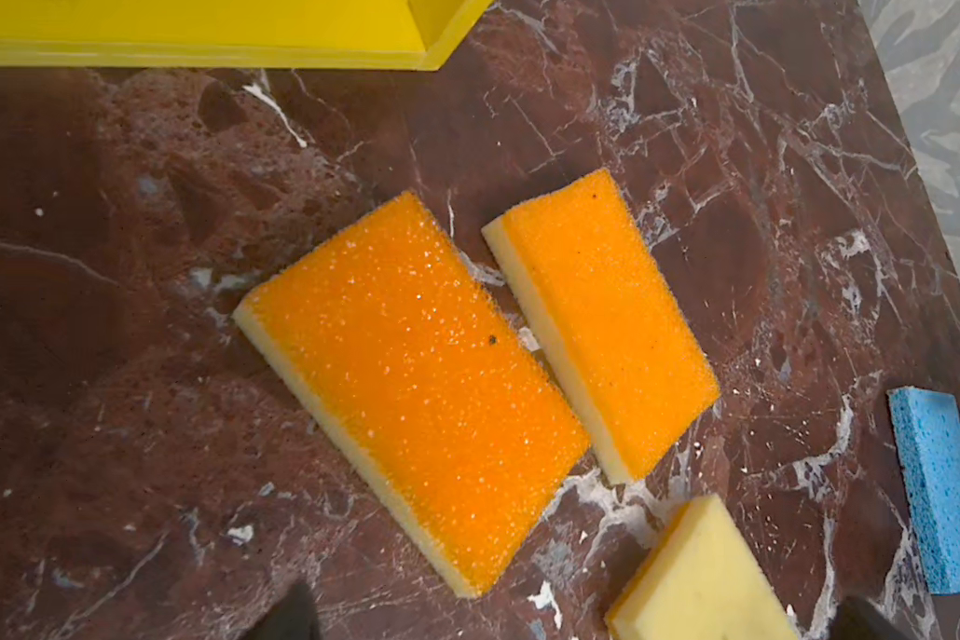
Compared with the orange sponge @ [390, 343], which side edge of the frame is the light blue sponge @ [925, 413] closer to, right or left? right
Is a small rightward camera yaw a good way to centre the light blue sponge @ [925, 413]? yes
